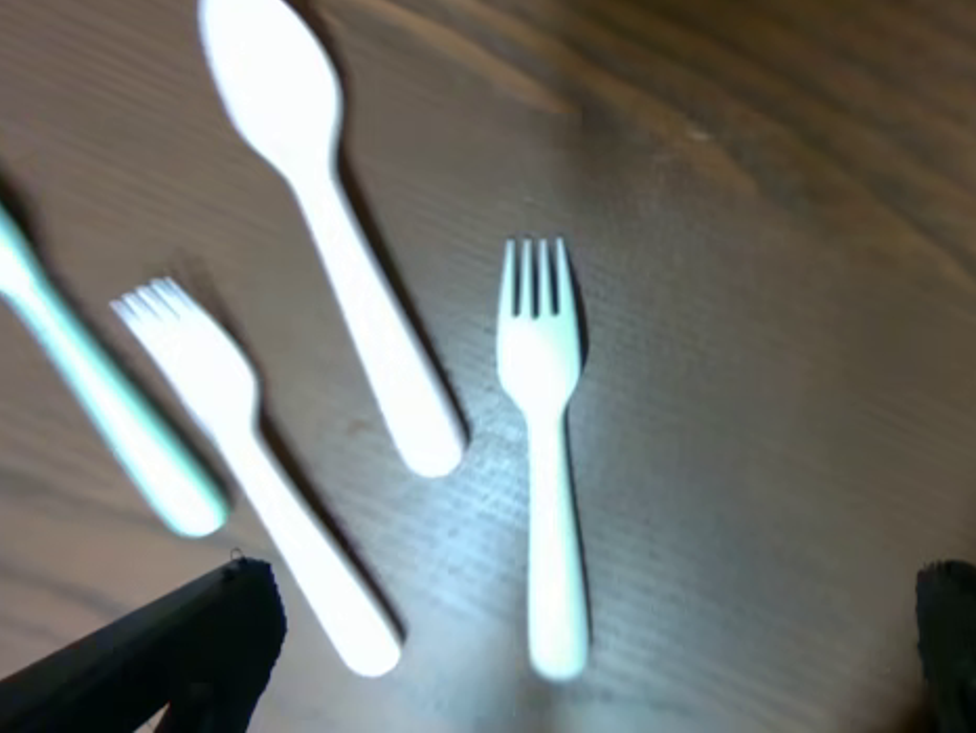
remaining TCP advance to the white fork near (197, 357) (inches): 5.3
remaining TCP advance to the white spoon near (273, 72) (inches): 5.7
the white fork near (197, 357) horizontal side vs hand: left
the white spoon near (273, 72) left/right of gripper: left
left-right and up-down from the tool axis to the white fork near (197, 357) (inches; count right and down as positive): -5.2, 1.1
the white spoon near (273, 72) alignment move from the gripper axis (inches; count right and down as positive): -3.6, -2.4
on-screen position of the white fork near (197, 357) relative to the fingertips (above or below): above
